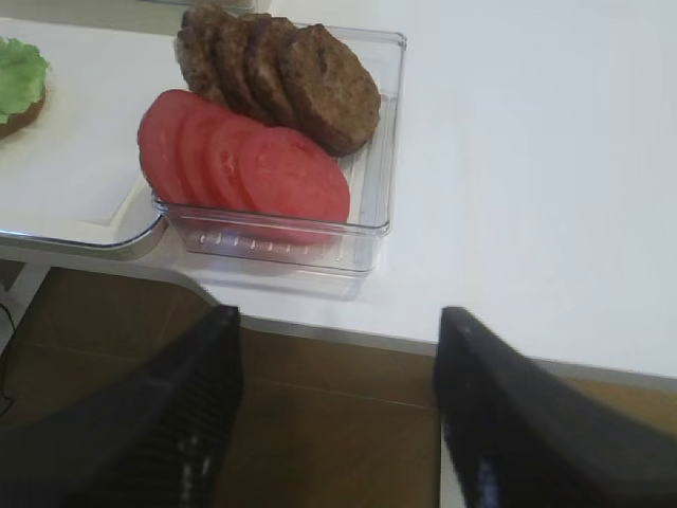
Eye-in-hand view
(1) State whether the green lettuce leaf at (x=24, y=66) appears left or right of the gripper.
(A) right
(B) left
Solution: B
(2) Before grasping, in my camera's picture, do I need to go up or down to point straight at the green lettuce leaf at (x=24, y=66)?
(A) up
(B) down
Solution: A
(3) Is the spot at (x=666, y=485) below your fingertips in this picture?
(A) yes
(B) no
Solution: A
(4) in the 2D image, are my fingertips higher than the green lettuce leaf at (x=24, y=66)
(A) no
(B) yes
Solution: A
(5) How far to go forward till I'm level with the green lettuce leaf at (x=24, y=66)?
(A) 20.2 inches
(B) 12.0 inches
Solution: B
